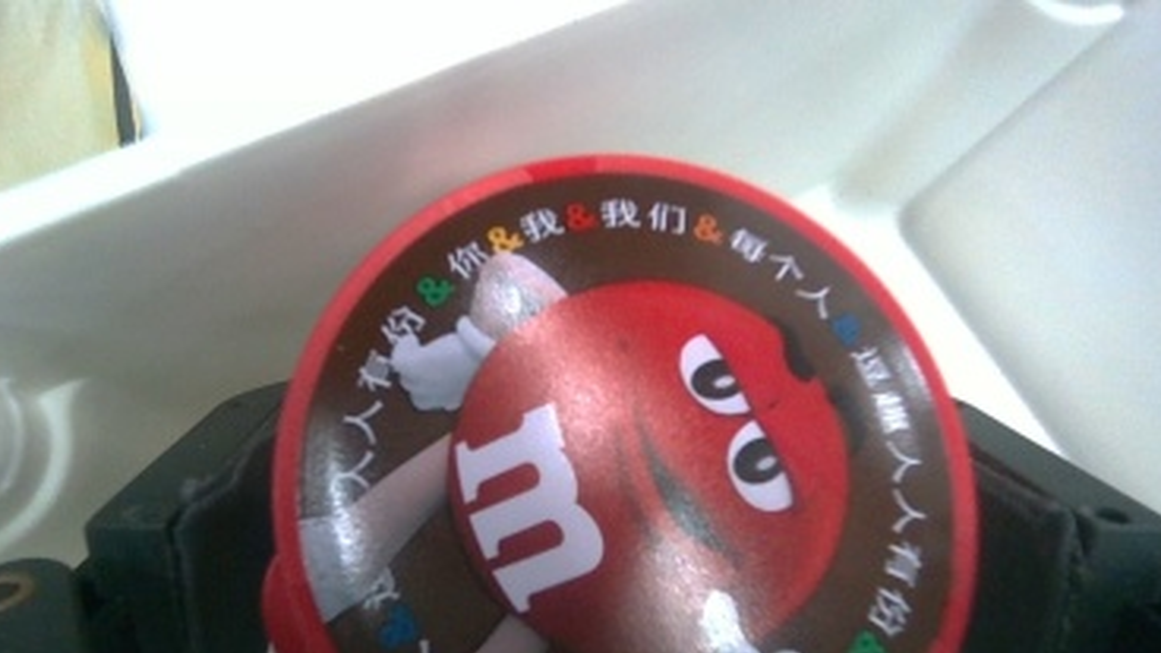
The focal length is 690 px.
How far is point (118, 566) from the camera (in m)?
0.061
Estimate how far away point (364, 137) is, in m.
0.067
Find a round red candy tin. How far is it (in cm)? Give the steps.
Position in the image: (626, 525)
Opposite edges: (279, 455), (963, 455)
Size in pixels = 963 - 279 = 684 px
Actual size ≈ 6.0 cm
Depth = focal length · actual size / size in pixels = 690 · 6.0 / 684 = 6.1 cm
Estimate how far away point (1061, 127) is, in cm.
12.3
